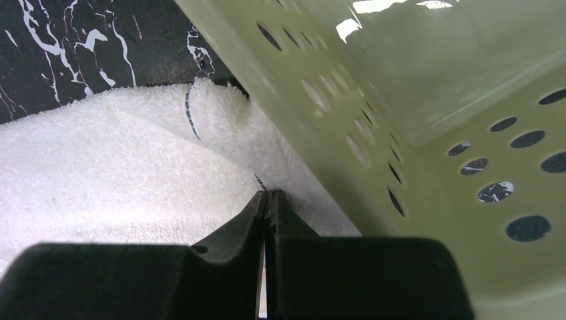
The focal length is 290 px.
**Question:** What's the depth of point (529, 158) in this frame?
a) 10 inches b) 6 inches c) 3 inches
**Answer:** c)

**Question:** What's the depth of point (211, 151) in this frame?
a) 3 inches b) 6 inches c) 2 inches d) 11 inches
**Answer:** b)

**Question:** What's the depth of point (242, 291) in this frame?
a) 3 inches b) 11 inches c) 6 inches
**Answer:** a)

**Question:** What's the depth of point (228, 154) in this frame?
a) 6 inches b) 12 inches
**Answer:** a)

